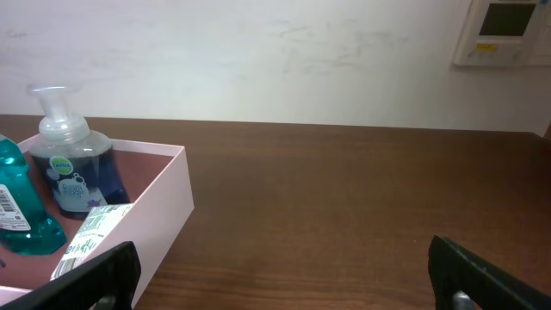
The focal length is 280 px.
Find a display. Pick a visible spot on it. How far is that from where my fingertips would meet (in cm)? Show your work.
Where the fingertips would meet: at (272, 256), depth ≈ 9.5 cm
Display: at (504, 31), depth ≈ 50.5 cm
Forward = object depth − fingertip depth = 50.5 − 9.5 = 41.0 cm
Right of the fingertips ≈ 42.2 cm
Down from the fingertips ≈ -25.8 cm
Total distance = √(forward² + right² + down²) = √(41.0² + 42.2² + (-25.8)²) = 64.2 cm
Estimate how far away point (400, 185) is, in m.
0.428
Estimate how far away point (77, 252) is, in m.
0.241
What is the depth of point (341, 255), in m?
0.308
